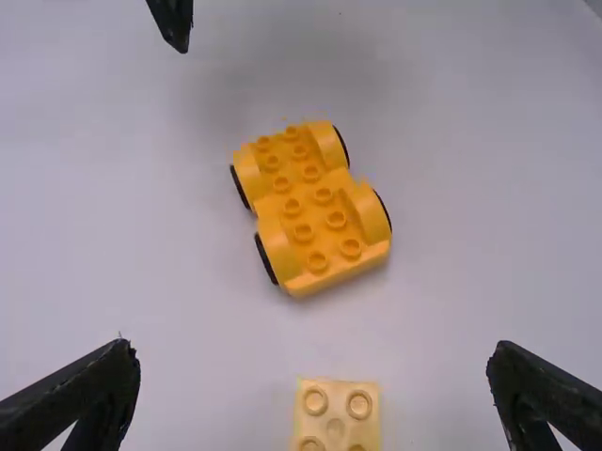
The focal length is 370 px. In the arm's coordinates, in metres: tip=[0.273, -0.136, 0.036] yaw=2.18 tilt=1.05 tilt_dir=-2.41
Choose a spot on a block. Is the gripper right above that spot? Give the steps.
Block: at (337, 413)
Spot straight below the gripper: (341, 394)
Offset right in the image ≈ -0.002 m
Offset up in the image ≈ -0.007 m
Image right, in the arm's axes = (cos(yaw), sin(yaw)) = (cos(2.18), sin(2.18)) = (-0.572, 0.820)
Image up, in the arm's axes = (-sin(yaw), cos(yaw)) = (-0.820, -0.572)
Move = offset right × image right + offset up × image up = -0.002 × (-0.572, 0.820) + (-0.007) × (-0.820, -0.572) = (0.007, 0.002) m
New position = tip + move = (0.273, -0.136) + (0.007, 0.002) = (0.280, -0.134) m
Length of the move = √(0.007² + 0.002²) = 0.007 m
Lined up (within 0.02 m)? 0.007 < 0.02, so yes
